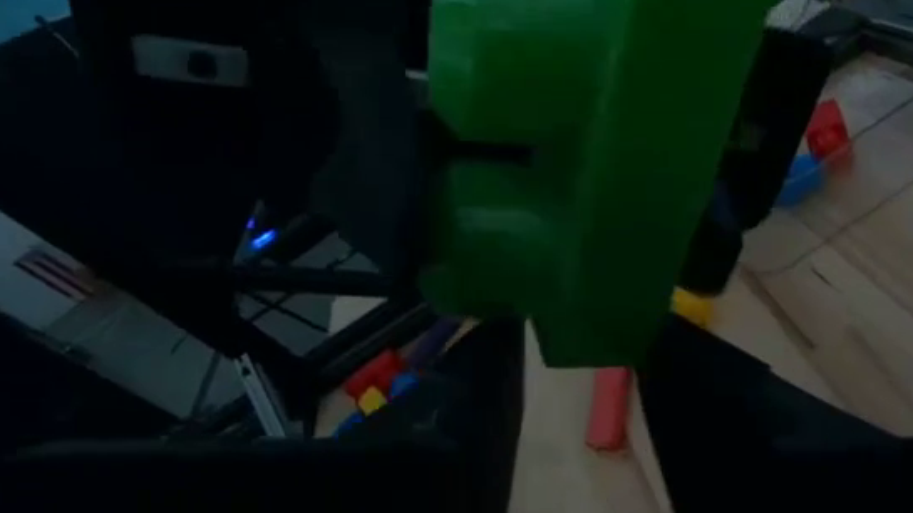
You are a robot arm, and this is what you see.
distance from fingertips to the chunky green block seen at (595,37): 5.7cm
